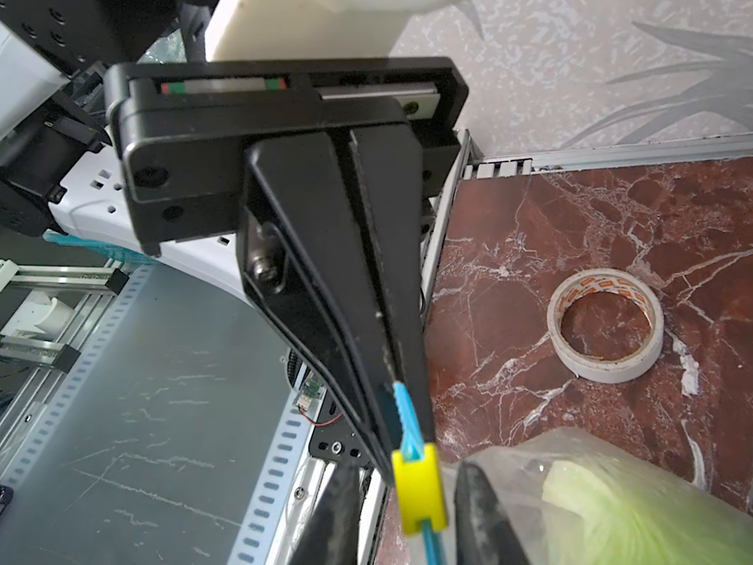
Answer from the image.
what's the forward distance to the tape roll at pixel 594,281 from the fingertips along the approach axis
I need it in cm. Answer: 30.9 cm.
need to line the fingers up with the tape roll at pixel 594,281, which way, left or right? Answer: Right.
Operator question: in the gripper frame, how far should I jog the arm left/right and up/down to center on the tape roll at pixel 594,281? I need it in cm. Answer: Right: 17.6 cm, down: 16.3 cm.
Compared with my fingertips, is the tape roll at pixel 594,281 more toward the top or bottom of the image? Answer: Top.
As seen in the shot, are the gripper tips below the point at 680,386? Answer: Yes.
